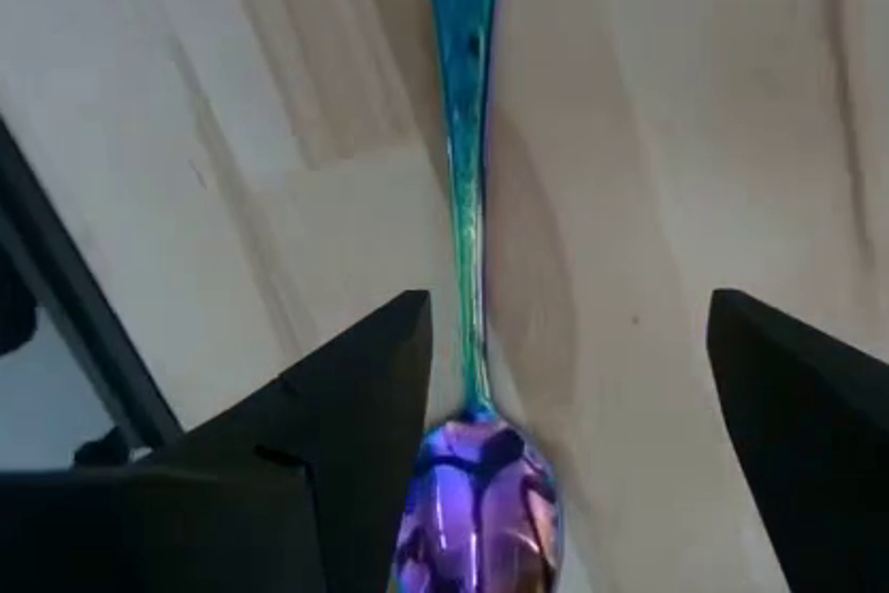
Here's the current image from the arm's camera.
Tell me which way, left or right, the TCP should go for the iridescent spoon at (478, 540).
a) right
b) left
b
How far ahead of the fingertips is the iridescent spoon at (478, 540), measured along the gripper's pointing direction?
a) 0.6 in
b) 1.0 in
b
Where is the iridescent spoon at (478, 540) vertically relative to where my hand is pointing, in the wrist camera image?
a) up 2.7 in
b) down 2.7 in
b
